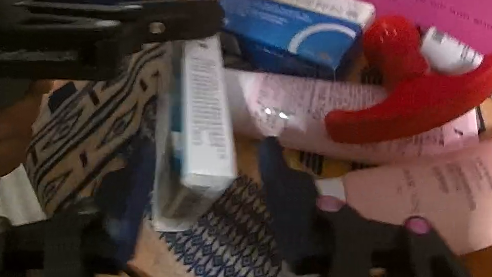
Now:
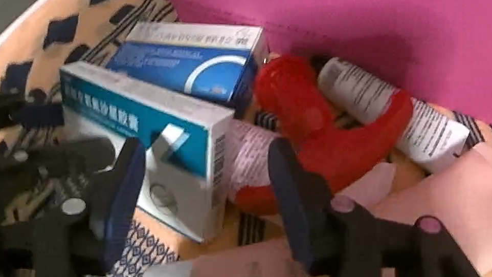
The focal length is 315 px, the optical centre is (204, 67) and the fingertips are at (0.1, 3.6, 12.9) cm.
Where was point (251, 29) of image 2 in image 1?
[362, 4]
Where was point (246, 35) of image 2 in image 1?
[358, 9]
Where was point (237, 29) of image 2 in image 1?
[347, 0]
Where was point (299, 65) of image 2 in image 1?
[405, 21]
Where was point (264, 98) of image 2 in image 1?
[368, 48]
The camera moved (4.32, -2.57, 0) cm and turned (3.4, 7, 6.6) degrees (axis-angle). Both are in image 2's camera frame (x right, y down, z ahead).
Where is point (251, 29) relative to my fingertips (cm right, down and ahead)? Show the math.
Match in image 1: (362, 4)
Lens distortion: too large to triangulate
Depth by eye: about 20.0 cm
Right of the camera = (x - centre x) * depth / focal length = (251 - 204) * 20.0 / 315 = 3.0 cm
Down from the camera = (y - centre y) * depth / focal length = (29 - 67) * 20.0 / 315 = -2.4 cm
Offset = (right, down, depth) - fingertips = (3.0, -2.4, 20.0) - (0.1, 3.6, 12.9) = (2.9, -6.0, 7.1) cm
Between the fingers? no
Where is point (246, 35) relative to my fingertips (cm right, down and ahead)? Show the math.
Match in image 1: (358, 9)
Lens distortion: too large to triangulate
Depth by eye: about 19.7 cm
Right of the camera = (x - centre x) * depth / focal length = (246 - 204) * 19.7 / 315 = 2.6 cm
Down from the camera = (y - centre y) * depth / focal length = (35 - 67) * 19.7 / 315 = -2.0 cm
Offset = (right, down, depth) - fingertips = (2.6, -2.0, 19.7) - (0.1, 3.6, 12.9) = (2.5, -5.6, 6.8) cm
Between the fingers? no
